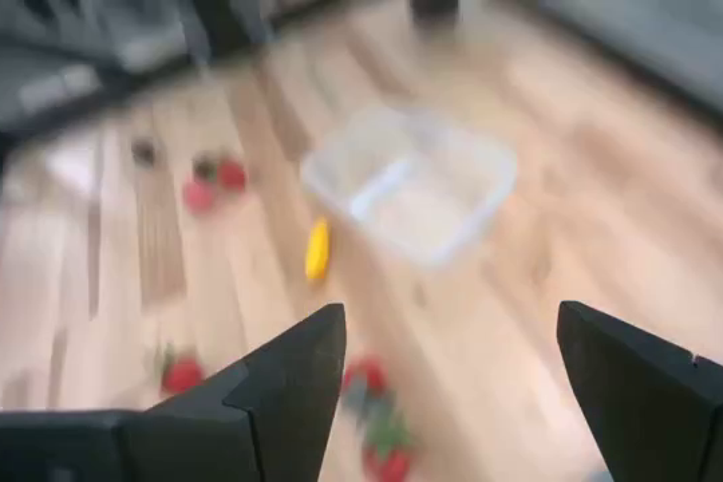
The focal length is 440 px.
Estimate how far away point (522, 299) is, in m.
0.33
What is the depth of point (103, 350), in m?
0.38
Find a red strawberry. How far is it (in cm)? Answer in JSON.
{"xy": [182, 374], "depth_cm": 34.2}
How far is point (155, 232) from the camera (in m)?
0.45
